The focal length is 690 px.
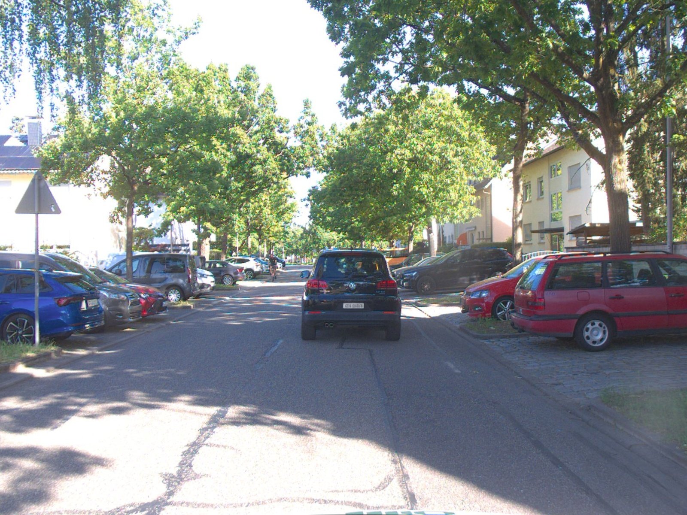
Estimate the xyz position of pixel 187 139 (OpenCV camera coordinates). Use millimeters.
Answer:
(-5068, -3685, 22756)

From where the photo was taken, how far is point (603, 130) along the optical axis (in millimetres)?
14169

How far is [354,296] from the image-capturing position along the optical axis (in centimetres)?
1181

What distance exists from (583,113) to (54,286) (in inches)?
433

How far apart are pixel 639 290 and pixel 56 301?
10.3m

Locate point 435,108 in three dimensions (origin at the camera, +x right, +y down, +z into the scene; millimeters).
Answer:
(4900, -7543, 36609)

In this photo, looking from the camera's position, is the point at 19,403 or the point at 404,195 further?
the point at 404,195

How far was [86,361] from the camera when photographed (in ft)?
40.8

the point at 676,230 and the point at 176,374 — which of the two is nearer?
the point at 176,374

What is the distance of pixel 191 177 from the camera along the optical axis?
23.8 meters

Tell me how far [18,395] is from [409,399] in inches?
221

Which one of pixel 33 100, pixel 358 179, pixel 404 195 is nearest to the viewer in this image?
pixel 33 100

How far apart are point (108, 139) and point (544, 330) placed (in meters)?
15.2

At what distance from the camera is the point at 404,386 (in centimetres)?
868

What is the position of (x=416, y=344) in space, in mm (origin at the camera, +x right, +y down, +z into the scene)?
(1348, 1523, 12710)

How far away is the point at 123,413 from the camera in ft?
25.2

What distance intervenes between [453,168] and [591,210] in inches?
313

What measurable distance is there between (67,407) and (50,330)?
515cm

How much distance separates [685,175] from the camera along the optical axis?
22300 millimetres

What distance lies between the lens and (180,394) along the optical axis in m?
8.50

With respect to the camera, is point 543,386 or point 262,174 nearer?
point 543,386

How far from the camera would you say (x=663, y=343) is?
11276 millimetres

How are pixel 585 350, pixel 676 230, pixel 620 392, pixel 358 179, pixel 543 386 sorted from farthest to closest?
pixel 358 179, pixel 676 230, pixel 585 350, pixel 543 386, pixel 620 392
